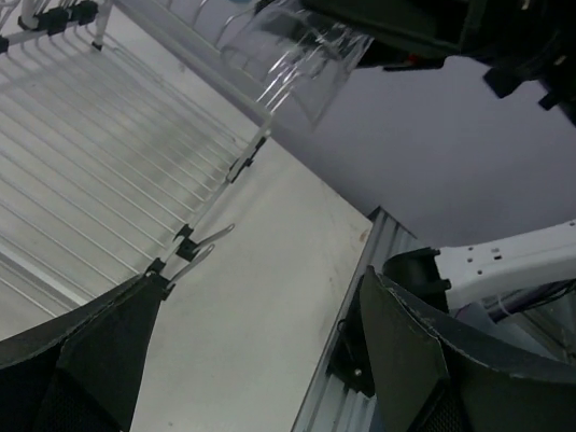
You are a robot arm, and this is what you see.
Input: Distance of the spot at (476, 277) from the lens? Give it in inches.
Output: about 18.7 in
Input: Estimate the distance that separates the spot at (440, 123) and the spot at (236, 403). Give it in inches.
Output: about 21.7 in
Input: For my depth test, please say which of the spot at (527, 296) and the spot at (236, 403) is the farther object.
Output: the spot at (527, 296)
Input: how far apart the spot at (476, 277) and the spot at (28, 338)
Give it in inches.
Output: about 18.6 in
